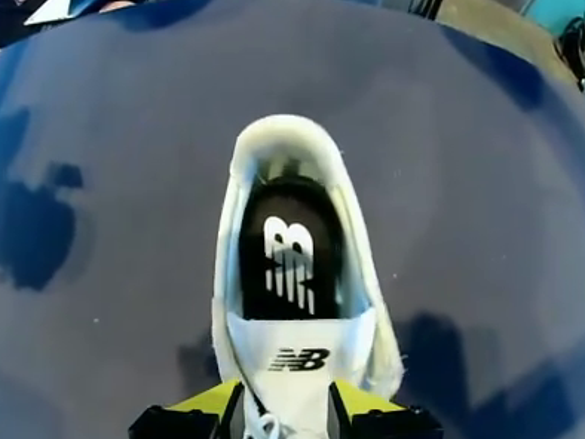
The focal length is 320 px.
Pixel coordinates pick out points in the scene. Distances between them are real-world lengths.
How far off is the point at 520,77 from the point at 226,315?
41.4cm

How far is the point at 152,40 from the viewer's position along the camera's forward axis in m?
0.303

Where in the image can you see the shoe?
(294,180)

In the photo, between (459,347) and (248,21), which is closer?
(459,347)

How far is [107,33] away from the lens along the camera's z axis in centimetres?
31.7

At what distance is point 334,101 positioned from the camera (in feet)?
0.882

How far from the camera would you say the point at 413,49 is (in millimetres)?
289

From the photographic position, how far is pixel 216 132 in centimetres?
26.3

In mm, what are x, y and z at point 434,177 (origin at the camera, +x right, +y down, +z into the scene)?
(120, -39, 248)

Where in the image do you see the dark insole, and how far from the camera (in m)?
[291, 263], 0.188 m

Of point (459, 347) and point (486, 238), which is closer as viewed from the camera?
point (459, 347)

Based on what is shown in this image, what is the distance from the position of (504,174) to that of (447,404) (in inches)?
8.41

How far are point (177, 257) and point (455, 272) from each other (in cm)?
22.2

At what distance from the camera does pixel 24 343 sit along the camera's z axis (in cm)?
21.5

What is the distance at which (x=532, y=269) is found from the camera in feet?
0.739

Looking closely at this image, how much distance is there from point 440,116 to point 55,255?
38.9 cm

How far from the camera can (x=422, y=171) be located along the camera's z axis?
0.819ft

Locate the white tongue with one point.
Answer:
[300,356]

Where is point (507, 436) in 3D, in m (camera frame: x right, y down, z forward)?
(0.201, 0.189, 0.184)
